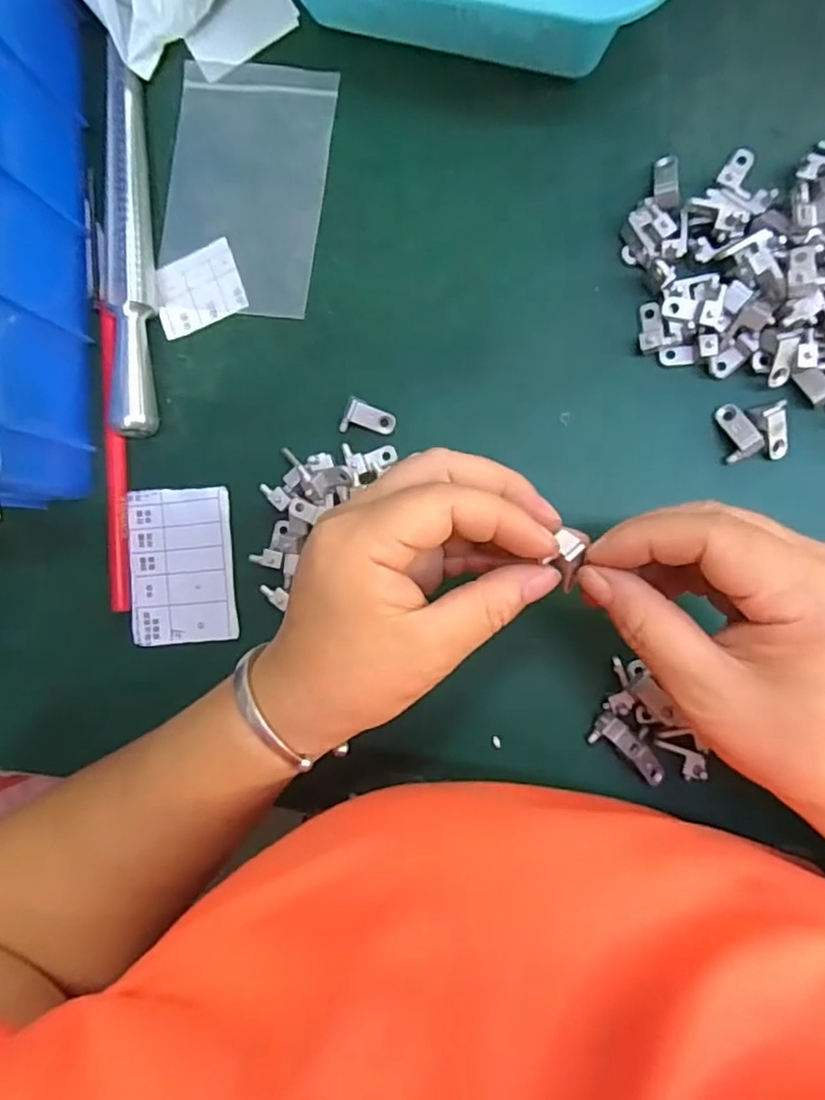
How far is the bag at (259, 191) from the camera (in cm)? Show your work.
Edges: (284, 66), (250, 316)
Actual span ≈ 12.6 cm
Span in the image = sqrt((284 - 250)^2 + (316 - 66)^2) = 252 px
Focal length ≈ 640 px
Distance = focal length * actual span / span in the image = 640 * 12.6 / 252 = 32.0 cm
